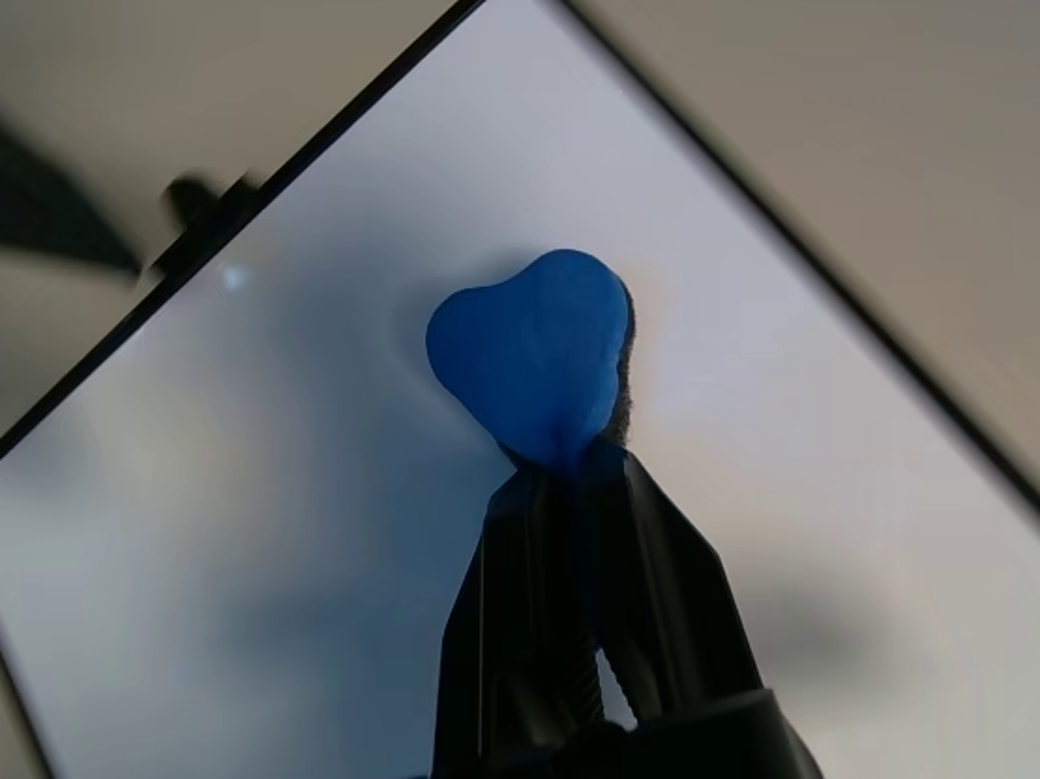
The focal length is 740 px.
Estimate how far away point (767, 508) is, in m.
0.17
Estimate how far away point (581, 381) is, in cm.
13.1
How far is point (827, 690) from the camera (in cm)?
16.4
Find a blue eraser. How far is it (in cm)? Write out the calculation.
Position in the image: (527, 345)
Endpoints: (477, 418), (617, 277)
Size in pixels = sqrt((617 - 477)^2 + (418 - 277)^2) = 199 px
Physical size ≈ 3.7 cm
Distance from the camera = focal length * physical size / size in pixels = 740 * 3.7 / 199 = 13.8 cm
